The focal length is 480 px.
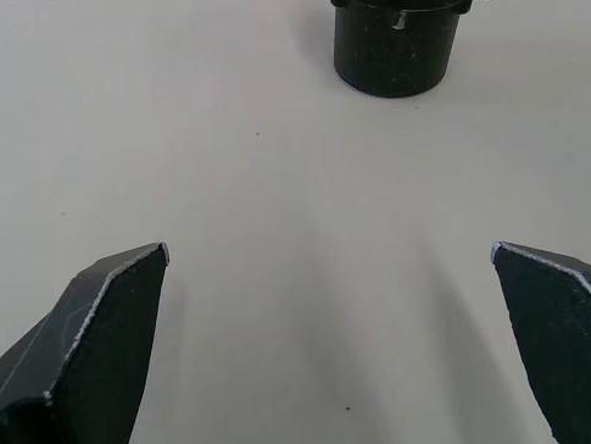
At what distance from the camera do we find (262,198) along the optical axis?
0.545 ft

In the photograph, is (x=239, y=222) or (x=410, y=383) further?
(x=239, y=222)

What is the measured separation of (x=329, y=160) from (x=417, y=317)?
6.9 cm

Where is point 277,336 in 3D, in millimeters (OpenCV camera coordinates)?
(-5, 32, 133)

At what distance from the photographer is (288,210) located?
162 millimetres

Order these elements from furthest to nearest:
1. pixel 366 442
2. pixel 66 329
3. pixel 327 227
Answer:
pixel 327 227, pixel 366 442, pixel 66 329

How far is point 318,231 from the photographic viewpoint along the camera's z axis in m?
0.156

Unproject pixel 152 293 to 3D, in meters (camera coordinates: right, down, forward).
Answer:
(-0.027, 0.014, 0.091)

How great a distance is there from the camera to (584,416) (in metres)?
0.071

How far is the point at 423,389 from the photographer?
0.122 meters

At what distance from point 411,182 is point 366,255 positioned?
0.036m

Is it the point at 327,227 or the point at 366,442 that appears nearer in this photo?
the point at 366,442

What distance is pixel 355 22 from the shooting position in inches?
7.09

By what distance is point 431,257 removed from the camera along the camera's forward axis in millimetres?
147

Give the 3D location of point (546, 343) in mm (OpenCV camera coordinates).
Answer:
(42, 20, 80)

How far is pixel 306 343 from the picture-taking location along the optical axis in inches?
5.18

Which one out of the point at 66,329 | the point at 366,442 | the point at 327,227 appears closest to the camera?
the point at 66,329

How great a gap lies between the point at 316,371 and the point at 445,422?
0.034m

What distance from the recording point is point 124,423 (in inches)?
2.91

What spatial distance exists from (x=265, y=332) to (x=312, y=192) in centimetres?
5.4

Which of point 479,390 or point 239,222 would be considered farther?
point 239,222

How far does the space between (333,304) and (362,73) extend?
0.334 ft

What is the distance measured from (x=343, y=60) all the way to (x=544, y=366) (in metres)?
0.150
